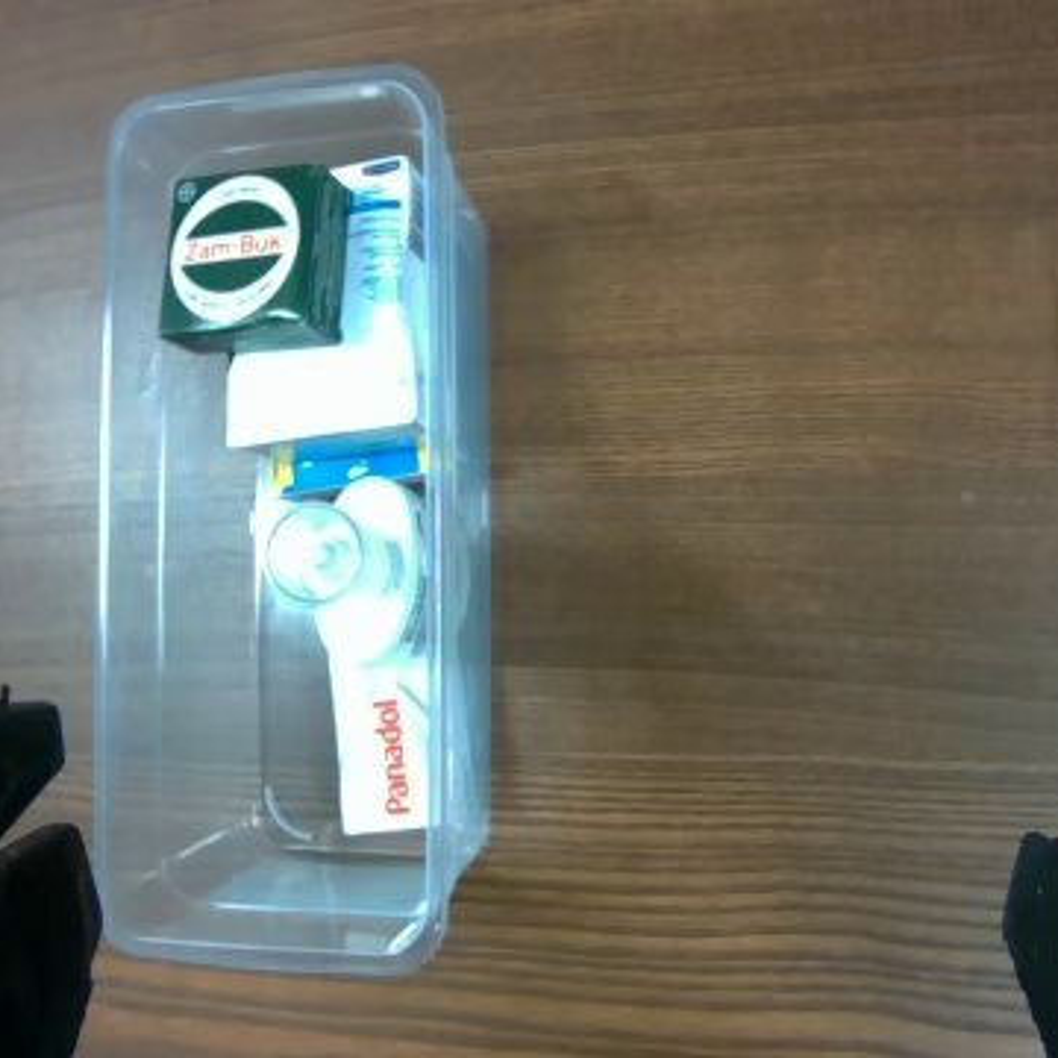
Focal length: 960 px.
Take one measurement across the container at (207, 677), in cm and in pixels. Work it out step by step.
Physical size: about 31.4 cm
Edges: (292, 74), (292, 971)
Apparent size = 971 - 74 = 897 px
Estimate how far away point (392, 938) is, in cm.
32.5
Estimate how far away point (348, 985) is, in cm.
42.1
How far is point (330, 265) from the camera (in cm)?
34.7
